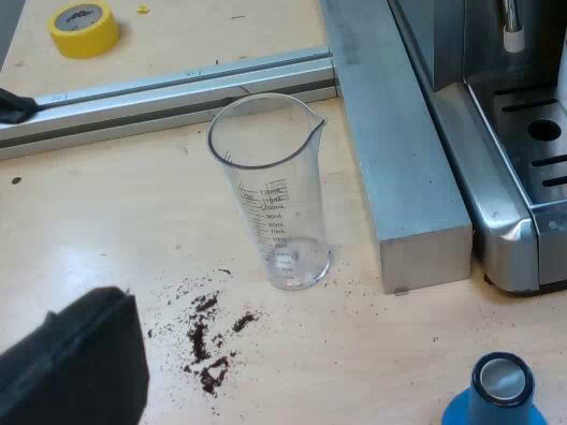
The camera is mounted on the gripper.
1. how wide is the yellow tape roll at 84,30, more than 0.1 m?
no
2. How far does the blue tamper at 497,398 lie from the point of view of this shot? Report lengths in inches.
Looks like 10.3 in.
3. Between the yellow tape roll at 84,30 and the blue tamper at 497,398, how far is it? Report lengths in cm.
Approximately 46.9 cm.
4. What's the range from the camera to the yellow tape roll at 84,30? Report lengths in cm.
The camera is 56.2 cm from the yellow tape roll at 84,30.
